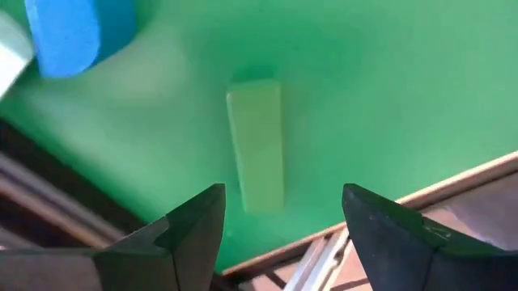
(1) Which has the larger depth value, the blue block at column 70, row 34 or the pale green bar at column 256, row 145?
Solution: The pale green bar.
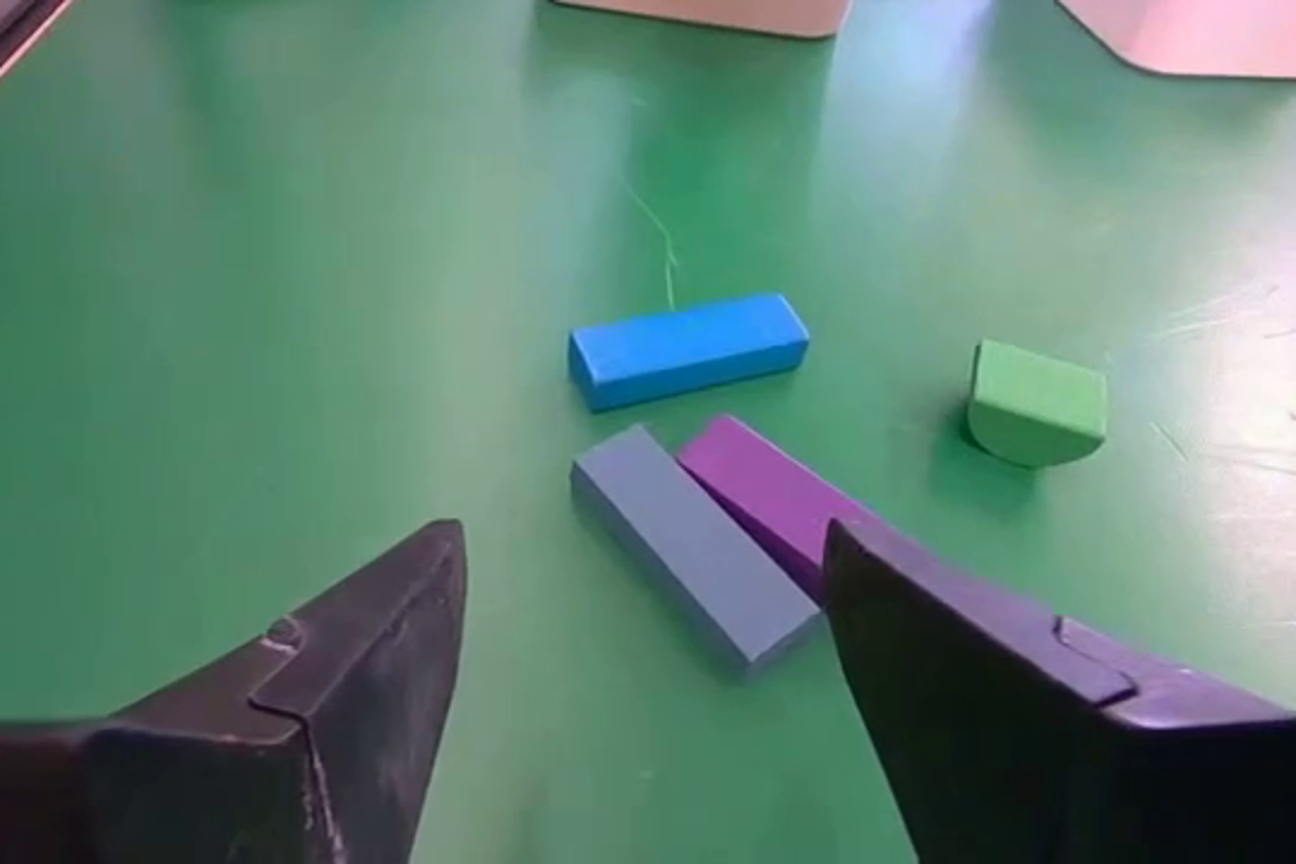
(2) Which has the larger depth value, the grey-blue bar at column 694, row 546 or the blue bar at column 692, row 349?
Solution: The blue bar.
